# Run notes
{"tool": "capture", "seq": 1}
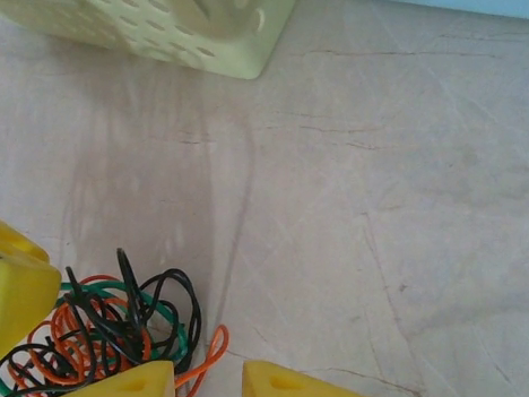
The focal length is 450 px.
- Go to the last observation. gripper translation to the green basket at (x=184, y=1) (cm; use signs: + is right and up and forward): [-0.7, +7.2, +7.7]
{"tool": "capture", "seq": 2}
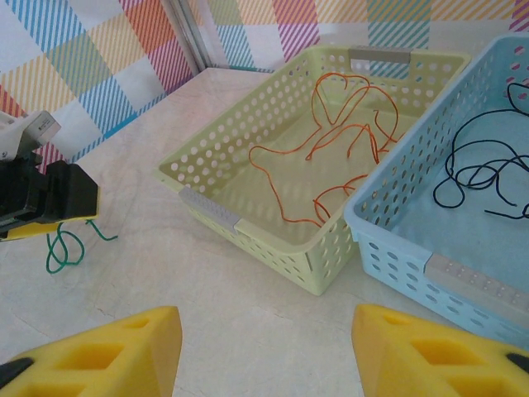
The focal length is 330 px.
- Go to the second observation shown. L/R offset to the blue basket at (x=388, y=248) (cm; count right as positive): +7.9
